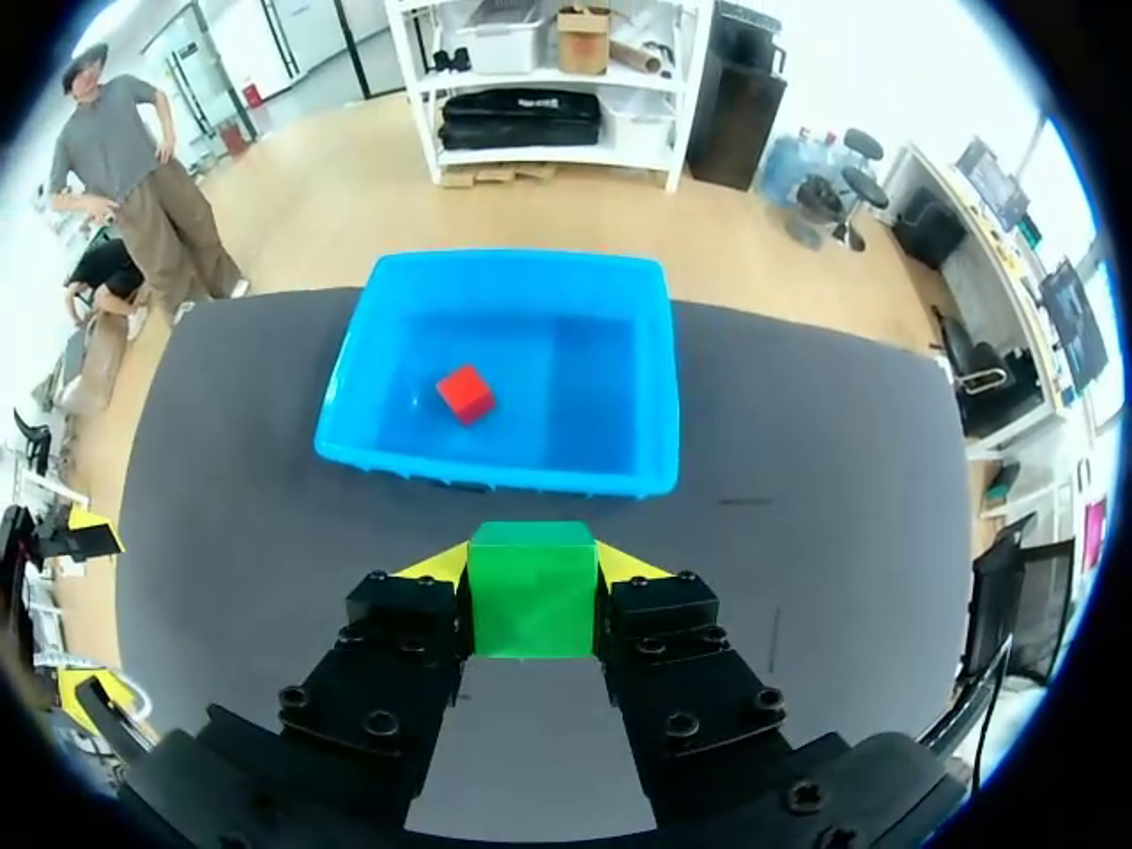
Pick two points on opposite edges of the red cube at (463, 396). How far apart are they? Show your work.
Physical span ~ 3.2 cm
Opposite edges: (449, 406), (486, 381)
Span in pixels = sqrt((486 - 449)**2 + (406 - 381)**2) = 45 px
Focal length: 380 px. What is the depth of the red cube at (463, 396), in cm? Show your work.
Depth = focal length * physical span / span in pixels = 380 * 3.2 / 45 = 27.0 cm
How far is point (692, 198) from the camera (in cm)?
141.4
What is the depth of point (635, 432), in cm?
27.9
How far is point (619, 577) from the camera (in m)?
0.091
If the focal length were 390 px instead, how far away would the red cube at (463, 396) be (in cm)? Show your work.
Depth = focal length * physical span / span in pixels = 390 * 3.2 / 45 = 27.7 cm
